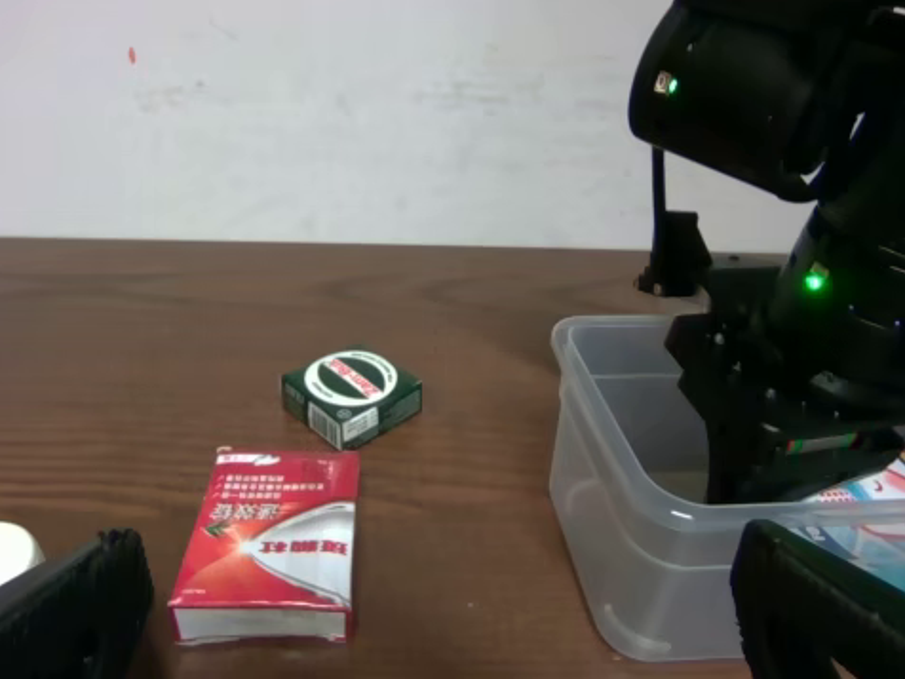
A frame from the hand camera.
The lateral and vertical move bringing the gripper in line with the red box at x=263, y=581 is 2.6in to the left and 4.9in down.
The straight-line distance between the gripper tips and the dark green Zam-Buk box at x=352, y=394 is 10.7in.
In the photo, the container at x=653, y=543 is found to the right of the gripper.
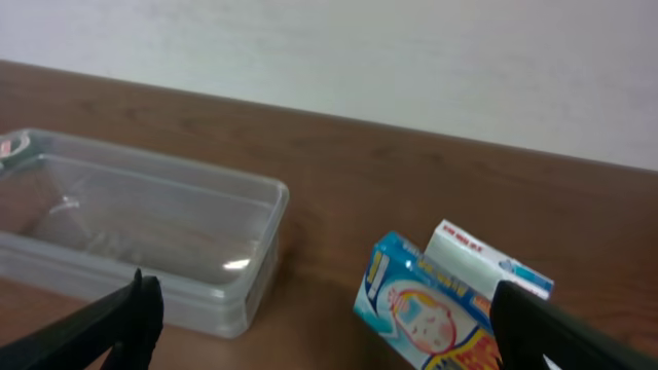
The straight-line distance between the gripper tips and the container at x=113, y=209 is 16.1in.
